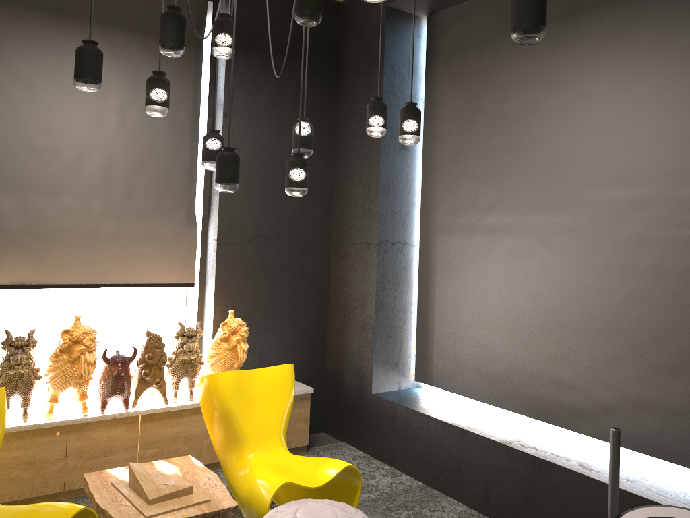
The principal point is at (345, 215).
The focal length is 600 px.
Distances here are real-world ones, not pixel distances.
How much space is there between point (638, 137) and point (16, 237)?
4145mm

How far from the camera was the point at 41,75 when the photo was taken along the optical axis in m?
4.29

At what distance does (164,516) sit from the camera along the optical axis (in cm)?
300

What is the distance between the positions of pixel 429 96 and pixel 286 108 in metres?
1.24

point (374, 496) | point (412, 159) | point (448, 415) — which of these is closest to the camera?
point (374, 496)

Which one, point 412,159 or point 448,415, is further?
point 412,159

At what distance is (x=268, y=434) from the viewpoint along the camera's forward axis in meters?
3.77

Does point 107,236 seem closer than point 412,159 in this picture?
Yes

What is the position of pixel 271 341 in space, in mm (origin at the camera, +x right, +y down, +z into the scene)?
(-623, 1072, 5081)

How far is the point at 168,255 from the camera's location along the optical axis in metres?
4.80

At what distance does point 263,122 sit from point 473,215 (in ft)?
6.29

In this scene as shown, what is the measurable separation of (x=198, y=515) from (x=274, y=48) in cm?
363

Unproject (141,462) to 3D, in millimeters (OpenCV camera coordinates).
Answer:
(-1387, 1676, 4055)

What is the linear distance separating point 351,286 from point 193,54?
2.36m

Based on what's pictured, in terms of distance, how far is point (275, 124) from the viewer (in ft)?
16.8

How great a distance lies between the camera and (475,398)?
4.49m

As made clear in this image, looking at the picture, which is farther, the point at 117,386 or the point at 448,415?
the point at 448,415

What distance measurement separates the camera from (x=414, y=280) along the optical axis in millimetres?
5104

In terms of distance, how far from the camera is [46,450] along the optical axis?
3.72m

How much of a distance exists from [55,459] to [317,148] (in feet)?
10.2

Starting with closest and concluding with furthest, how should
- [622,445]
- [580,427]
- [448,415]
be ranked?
[622,445]
[580,427]
[448,415]

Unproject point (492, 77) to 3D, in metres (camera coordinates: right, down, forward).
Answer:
(1.12, -1.05, 4.54)

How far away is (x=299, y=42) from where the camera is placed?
5276mm
